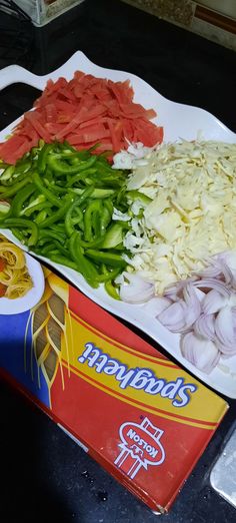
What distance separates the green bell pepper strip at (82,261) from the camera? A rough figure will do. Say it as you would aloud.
Fifty-nine centimetres
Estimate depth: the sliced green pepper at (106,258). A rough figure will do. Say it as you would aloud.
Fifty-nine centimetres
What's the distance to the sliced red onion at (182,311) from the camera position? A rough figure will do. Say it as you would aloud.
Fifty-six centimetres
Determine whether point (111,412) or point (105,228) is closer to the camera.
Point (111,412)
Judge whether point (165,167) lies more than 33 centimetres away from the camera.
Yes
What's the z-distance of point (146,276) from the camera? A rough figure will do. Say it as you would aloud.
Fifty-nine centimetres
